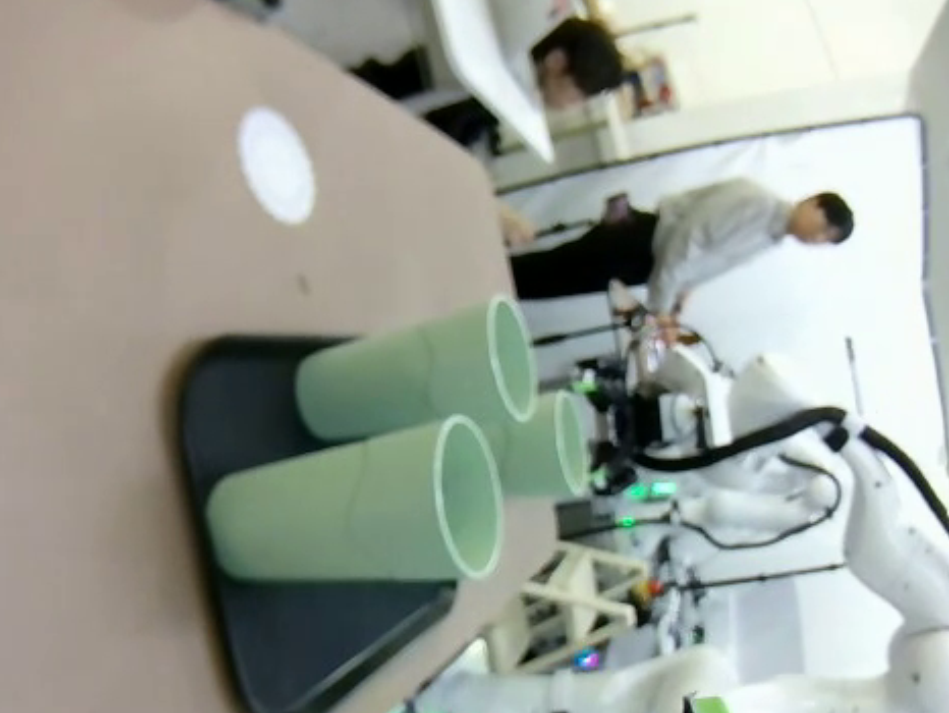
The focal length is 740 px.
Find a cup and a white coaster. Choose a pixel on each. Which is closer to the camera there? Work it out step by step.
Cup: at (400, 506), depth ≈ 36.4 cm
White coaster: at (271, 151), depth ≈ 54.8 cm
Depths: 36.4 < 54.8
Closer: cup
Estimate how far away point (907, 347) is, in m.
3.167
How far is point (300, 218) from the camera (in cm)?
57.6
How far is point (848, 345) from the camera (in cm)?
313.1
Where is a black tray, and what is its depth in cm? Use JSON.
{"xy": [304, 640], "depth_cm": 50.4}
